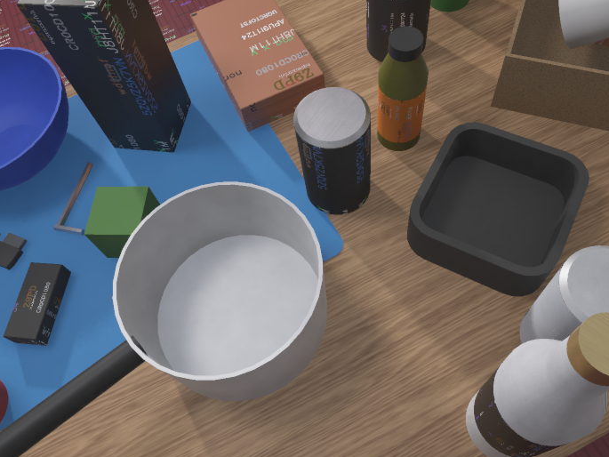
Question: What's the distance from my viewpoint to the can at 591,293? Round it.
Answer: 37 cm.

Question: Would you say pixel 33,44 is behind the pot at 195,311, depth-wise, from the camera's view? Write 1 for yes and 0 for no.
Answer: 1

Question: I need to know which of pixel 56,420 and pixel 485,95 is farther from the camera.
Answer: Pixel 485,95.

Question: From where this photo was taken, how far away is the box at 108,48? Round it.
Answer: 48 cm.

